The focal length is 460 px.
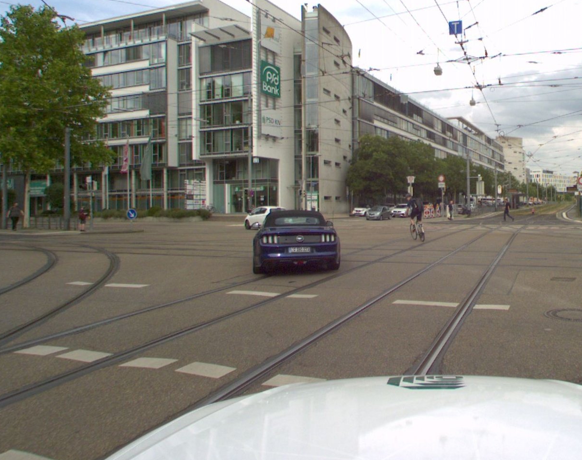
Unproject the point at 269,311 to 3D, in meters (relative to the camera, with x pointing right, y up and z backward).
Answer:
(-0.22, -1.14, -7.02)

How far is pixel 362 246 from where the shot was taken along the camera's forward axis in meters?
16.7

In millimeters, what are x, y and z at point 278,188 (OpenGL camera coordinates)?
(-1010, 4955, -58281)

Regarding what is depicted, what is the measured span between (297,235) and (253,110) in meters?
46.8

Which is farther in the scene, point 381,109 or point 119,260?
point 381,109

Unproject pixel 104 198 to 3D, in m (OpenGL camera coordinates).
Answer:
(-23.42, 4.44, -71.11)

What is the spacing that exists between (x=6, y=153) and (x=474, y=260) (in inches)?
1387

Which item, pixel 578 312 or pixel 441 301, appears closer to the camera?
pixel 578 312

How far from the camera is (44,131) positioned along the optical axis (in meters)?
35.8

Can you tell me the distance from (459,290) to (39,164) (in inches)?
1290

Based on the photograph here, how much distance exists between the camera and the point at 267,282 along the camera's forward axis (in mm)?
9737

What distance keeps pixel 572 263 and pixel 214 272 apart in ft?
27.6

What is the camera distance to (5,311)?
27.9ft

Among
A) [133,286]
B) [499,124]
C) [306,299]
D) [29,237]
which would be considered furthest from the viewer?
[29,237]

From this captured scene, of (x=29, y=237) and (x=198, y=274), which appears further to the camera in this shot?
(x=29, y=237)

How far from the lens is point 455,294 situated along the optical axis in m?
7.29

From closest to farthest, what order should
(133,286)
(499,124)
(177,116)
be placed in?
1. (133,286)
2. (499,124)
3. (177,116)

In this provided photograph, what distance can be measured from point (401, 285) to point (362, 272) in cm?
179

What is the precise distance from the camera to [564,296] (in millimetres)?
6522

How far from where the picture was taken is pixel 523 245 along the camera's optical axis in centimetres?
1481

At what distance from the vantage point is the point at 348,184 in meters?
60.0

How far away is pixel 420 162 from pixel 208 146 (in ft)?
95.2

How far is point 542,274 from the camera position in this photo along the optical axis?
864cm
